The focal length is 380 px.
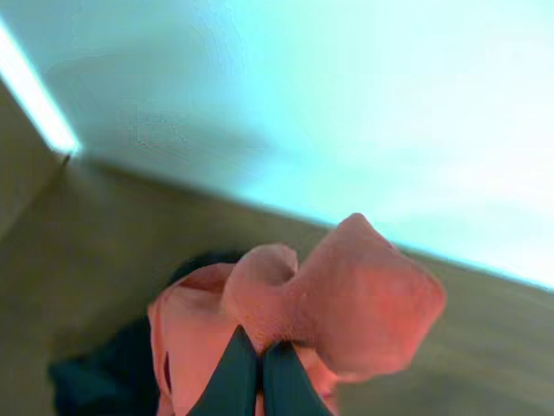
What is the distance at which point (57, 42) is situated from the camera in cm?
42.8

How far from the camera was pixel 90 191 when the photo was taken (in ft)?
1.97

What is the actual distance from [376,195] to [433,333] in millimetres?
184

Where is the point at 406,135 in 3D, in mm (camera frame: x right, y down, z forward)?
(128, -71, 374)

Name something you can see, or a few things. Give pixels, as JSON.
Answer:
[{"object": "orange-red T-shirt", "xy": [343, 302]}]

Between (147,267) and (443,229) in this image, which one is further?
(147,267)

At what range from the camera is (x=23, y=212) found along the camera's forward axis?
572mm

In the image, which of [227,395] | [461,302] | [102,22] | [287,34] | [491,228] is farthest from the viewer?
[461,302]

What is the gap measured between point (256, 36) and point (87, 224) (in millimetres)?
397

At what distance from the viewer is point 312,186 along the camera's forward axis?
0.49 meters

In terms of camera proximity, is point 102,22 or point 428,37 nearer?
point 428,37

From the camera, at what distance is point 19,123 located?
52.3 centimetres

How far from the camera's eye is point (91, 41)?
0.41 meters

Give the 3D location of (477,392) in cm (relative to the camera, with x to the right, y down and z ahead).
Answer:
(22.7, 20.9, 42.9)

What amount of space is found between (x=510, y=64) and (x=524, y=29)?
0.03m

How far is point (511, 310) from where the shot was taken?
1.581 ft

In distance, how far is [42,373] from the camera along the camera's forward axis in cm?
44.2

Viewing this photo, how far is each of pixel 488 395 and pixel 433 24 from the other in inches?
15.61
